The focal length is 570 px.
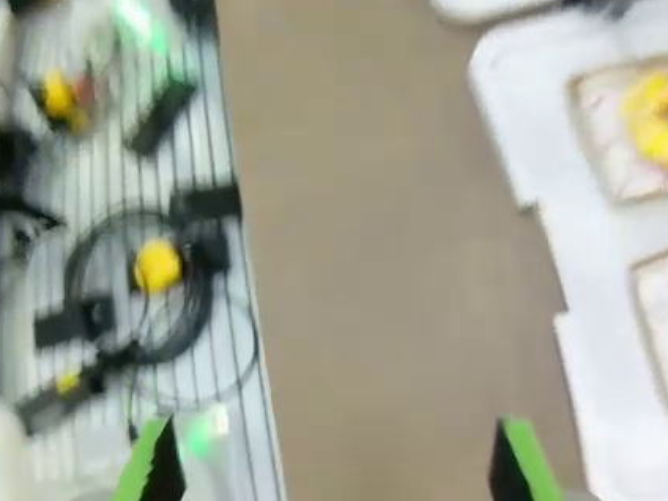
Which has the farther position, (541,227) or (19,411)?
(19,411)

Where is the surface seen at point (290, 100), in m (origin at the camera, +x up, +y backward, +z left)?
(0.158, -0.587, 0.045)

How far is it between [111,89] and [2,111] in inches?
9.88

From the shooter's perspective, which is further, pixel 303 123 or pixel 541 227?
pixel 303 123

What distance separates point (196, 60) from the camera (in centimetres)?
83.4

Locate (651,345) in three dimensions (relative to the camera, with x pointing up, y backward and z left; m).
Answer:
(-0.076, -0.418, -0.262)

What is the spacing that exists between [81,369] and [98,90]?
46.5 cm

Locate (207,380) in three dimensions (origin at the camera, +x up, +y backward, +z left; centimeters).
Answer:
(-16.0, -68.3, 15.6)

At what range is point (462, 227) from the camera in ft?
1.632

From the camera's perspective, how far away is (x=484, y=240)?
489 millimetres

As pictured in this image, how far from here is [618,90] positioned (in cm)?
47.2

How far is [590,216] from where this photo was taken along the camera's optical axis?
1.513ft

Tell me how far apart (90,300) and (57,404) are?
15.2 cm

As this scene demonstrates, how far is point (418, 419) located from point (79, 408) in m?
0.491

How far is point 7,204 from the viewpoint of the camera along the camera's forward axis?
614 mm

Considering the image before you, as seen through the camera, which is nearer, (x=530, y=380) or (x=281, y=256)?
(x=530, y=380)

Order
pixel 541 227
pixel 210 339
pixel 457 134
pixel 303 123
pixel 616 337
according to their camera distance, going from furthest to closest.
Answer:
pixel 210 339, pixel 303 123, pixel 457 134, pixel 541 227, pixel 616 337

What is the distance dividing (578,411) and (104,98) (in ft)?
2.699

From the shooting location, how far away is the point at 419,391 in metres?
0.468

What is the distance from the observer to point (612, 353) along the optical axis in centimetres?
42.6

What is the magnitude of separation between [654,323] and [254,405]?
44.9cm

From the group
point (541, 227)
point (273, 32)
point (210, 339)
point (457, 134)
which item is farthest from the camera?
point (210, 339)

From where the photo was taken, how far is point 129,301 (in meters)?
0.736
